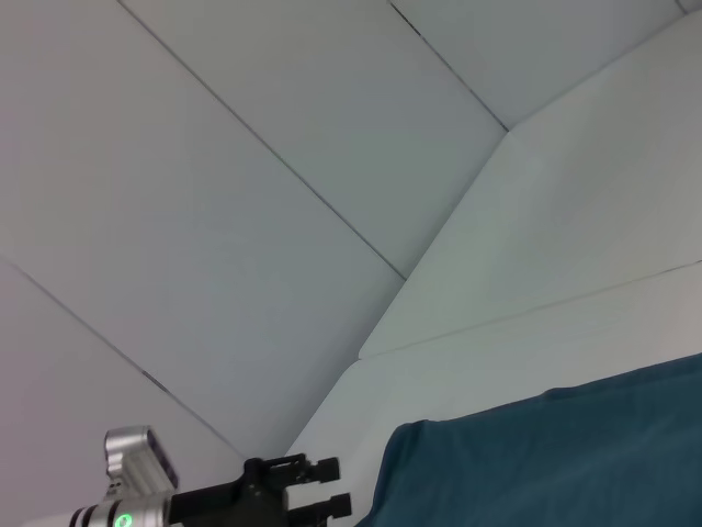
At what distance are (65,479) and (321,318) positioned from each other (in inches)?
16.67

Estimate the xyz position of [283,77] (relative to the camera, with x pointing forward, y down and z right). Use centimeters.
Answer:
(111.2, -31.5, -12.2)

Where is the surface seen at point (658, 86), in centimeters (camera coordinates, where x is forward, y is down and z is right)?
(87.5, -23.5, 39.4)

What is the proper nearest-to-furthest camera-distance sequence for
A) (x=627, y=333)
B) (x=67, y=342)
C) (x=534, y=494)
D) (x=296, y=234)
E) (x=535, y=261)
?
(x=534, y=494) → (x=627, y=333) → (x=535, y=261) → (x=67, y=342) → (x=296, y=234)

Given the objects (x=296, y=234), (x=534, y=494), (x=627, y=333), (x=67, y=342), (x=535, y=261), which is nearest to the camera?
(x=534, y=494)

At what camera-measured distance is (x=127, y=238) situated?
37.84 inches

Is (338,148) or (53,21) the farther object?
(338,148)

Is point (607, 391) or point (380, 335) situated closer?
point (607, 391)

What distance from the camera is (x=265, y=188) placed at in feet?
3.496

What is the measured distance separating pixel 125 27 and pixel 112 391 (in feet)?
1.762

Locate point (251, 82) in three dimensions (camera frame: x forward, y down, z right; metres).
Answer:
(1.085, -0.298, -0.171)

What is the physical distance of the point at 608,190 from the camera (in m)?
0.759

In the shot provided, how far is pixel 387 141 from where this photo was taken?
1185 mm

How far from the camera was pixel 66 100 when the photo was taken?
3.130 feet

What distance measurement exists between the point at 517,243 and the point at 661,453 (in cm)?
48.9

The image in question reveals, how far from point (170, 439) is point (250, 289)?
0.806 ft

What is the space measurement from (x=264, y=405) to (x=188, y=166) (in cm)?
38.2

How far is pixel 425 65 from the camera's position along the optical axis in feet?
4.111

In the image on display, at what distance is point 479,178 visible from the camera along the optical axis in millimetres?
1232

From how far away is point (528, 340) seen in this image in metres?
0.649

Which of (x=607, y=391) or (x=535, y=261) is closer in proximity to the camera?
(x=607, y=391)

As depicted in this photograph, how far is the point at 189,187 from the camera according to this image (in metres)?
1.012

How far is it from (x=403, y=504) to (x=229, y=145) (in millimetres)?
671
